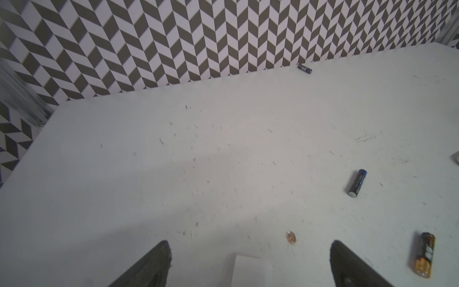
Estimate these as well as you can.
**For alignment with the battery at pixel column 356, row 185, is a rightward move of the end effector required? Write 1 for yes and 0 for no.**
1

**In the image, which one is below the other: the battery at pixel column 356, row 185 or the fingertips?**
the fingertips

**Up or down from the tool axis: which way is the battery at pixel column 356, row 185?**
down

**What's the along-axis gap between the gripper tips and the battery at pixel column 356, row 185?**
0.107 m

